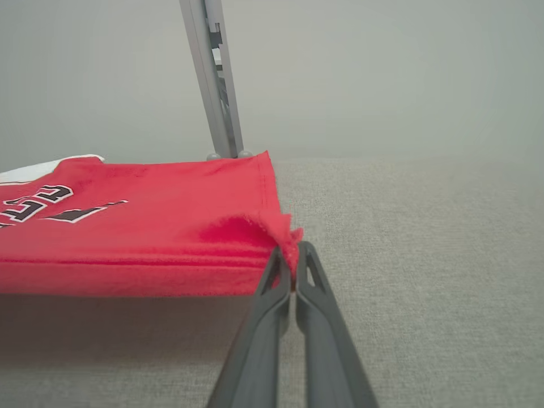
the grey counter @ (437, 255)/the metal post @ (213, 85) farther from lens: the metal post
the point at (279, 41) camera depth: 56 centimetres
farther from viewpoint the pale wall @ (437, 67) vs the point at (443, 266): the pale wall @ (437, 67)
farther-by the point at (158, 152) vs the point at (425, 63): 19 centimetres
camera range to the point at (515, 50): 50 centimetres
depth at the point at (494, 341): 15 centimetres
